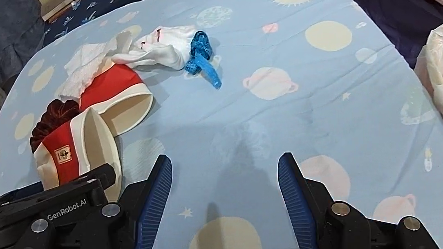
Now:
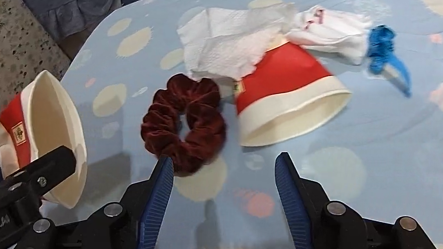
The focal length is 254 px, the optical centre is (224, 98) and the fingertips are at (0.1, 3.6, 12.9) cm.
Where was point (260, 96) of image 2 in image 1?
[84, 108]
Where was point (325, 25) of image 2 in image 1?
[157, 42]
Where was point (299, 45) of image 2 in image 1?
[124, 64]
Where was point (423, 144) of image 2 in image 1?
[224, 127]
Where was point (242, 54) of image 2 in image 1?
[83, 78]
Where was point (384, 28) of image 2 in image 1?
[199, 34]
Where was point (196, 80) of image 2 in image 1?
[63, 102]
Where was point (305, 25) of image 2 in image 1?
[140, 46]
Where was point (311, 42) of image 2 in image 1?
[127, 60]
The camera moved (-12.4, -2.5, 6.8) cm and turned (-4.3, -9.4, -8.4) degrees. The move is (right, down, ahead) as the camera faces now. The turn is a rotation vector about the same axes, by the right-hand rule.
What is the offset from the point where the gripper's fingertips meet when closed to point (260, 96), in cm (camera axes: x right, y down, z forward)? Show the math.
Match in image 1: (84, 108)
Lens distortion: too large to triangulate
Estimated depth ≈ 18.3 cm
Right of the camera = (x - centre x) · depth / focal length = (260 - 224) · 18.3 / 254 = 2.6 cm
Down from the camera = (y - centre y) · depth / focal length = (96 - 98) · 18.3 / 254 = -0.1 cm
Offset = (right, down, depth) - fingertips = (2.6, -0.1, 18.3) - (0.1, 3.6, 12.9) = (2.5, -3.7, 5.4) cm
Would the fingertips close on that exact spot? no
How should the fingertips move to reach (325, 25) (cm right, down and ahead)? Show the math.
Match in image 1: (157, 42)
Lens distortion: too large to triangulate
Estimated depth ≈ 24.4 cm
Right of the camera ≈ 10.5 cm
Down from the camera ≈ -7.7 cm
Offset = (right, down, depth) - fingertips = (10.5, -7.7, 24.4) - (0.1, 3.6, 12.9) = (10.4, -11.3, 11.5) cm
Would the fingertips close on that exact spot? no
